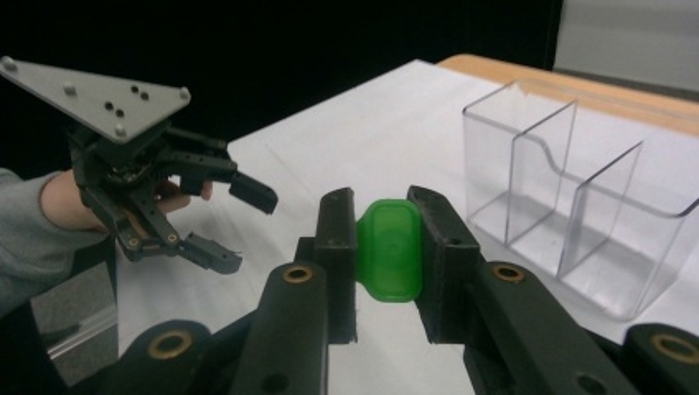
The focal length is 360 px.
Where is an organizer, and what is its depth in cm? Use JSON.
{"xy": [584, 158], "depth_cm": 24.2}
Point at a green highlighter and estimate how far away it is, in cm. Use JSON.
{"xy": [389, 265], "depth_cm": 8.7}
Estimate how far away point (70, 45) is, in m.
0.737
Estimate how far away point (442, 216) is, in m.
0.087
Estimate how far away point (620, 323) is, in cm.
20.8
